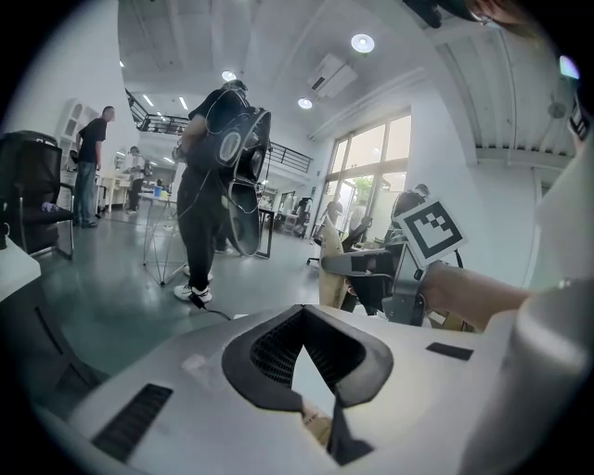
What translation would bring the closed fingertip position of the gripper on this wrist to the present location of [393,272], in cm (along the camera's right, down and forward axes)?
(10.6, -0.9, 3.9)

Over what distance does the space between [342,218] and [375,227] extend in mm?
1257

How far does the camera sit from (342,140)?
4.89 metres

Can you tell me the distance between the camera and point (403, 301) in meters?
0.14

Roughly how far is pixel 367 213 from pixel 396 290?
3740mm

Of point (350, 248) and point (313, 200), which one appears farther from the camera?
point (313, 200)

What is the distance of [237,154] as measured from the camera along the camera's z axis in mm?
573

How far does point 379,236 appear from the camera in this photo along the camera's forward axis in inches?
120.44

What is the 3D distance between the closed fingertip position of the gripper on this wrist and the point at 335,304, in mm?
125

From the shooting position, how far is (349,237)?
2095 millimetres

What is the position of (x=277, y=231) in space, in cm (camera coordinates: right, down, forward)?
(-82.3, -16.9, 499.3)

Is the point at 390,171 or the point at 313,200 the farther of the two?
the point at 313,200

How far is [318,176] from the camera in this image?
538.3cm

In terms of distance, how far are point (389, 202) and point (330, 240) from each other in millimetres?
3487

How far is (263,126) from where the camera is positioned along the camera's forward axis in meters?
0.69

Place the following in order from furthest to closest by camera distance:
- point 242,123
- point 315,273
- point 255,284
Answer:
1. point 315,273
2. point 255,284
3. point 242,123

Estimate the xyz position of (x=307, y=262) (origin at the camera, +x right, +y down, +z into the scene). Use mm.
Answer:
(137, 459, 2444)

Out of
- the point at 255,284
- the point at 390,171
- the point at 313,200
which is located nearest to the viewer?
the point at 255,284

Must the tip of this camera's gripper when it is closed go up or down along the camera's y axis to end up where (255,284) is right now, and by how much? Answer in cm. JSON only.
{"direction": "down", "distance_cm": 43.1}

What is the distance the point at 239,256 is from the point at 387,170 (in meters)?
3.74

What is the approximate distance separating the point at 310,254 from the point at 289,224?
87.06 inches

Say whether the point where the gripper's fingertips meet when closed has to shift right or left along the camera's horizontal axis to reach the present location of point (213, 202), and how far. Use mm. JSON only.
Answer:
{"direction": "left", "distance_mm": 460}

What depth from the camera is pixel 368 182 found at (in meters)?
3.57

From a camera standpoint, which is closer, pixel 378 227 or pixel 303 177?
pixel 378 227

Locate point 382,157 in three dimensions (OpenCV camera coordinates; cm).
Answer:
(220.7, -210.8, 312.8)

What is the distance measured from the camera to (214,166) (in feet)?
1.88

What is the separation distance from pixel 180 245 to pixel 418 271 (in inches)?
90.31
